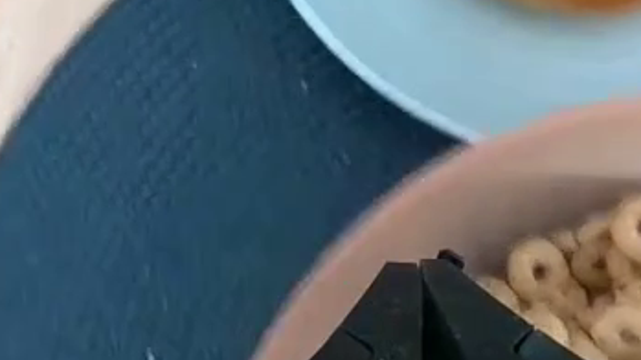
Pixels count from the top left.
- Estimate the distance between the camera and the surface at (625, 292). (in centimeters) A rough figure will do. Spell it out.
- twelve centimetres
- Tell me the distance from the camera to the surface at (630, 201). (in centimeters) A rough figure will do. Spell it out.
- twelve centimetres
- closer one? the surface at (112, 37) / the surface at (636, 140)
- the surface at (636, 140)
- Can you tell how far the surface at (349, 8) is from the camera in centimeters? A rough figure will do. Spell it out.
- sixteen centimetres
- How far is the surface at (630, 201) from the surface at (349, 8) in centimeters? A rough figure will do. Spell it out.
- nine centimetres
